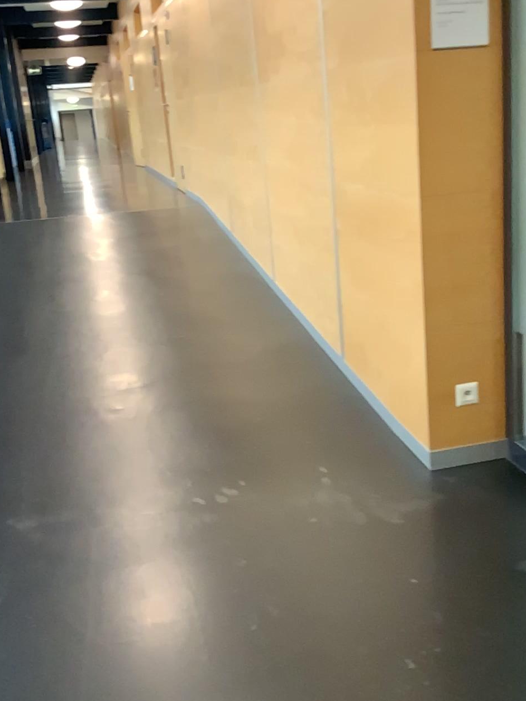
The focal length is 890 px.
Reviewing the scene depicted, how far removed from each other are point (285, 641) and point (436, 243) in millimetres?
1502

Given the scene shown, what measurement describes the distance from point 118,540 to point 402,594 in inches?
40.4

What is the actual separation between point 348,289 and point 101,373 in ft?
4.61

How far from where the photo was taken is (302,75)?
14.9 ft

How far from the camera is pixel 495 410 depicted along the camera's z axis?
3394 mm

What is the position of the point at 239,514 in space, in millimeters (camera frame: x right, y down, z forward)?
(-82, 588, 3185)

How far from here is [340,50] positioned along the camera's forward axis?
391 cm

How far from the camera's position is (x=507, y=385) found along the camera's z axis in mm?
3385

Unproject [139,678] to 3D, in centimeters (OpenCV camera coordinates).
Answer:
(-32, 85, 232)

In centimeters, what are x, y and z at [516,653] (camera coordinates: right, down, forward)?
(65, 78, 227)

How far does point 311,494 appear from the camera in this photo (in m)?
3.31

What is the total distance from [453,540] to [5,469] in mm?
1899

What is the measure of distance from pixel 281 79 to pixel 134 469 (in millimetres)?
2482

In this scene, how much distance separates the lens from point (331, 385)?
4374mm

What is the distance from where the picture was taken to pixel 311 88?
442cm

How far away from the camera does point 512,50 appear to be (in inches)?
121

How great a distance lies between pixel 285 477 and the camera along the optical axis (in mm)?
3465
